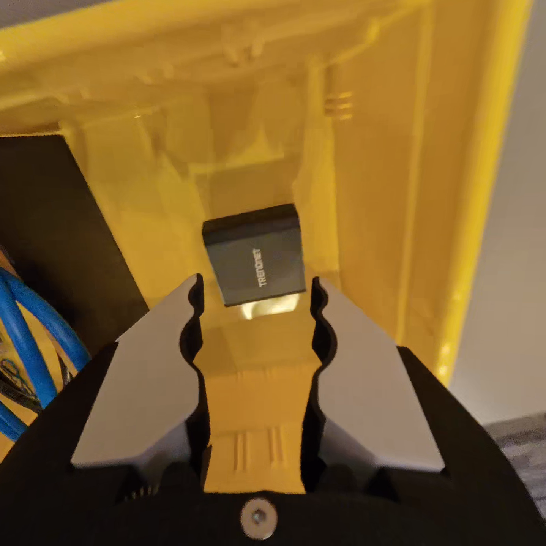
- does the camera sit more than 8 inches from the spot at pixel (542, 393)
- Yep.
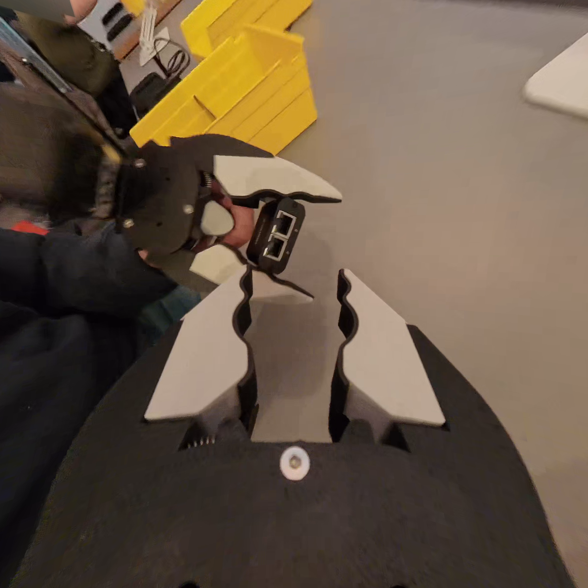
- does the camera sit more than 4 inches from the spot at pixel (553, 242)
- Yep.
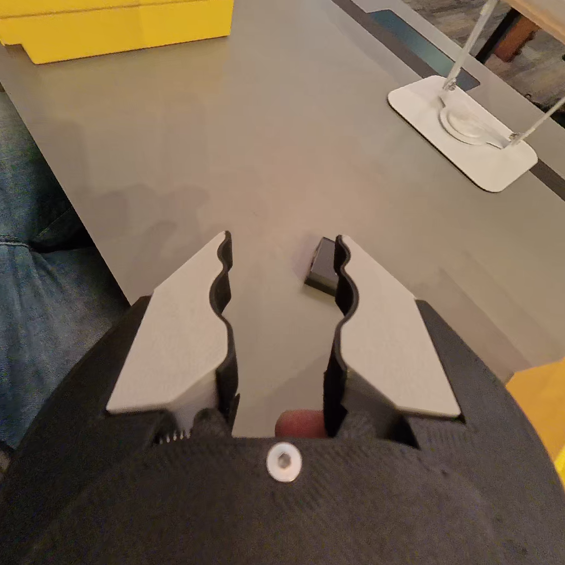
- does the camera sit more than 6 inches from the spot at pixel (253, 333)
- Yep.
